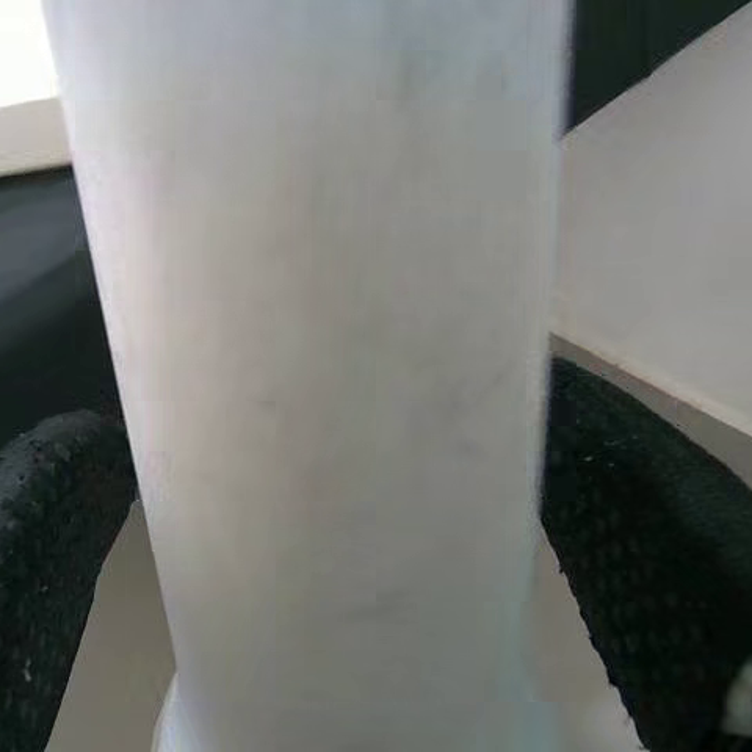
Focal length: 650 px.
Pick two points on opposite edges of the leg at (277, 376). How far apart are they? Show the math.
Physical size ≈ 4.9 cm
Edges: (118, 376), (545, 376)
Apparent size = 545 - 118 = 427 px
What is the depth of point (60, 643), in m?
0.072
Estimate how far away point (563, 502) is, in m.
0.078
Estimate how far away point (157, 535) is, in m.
0.076
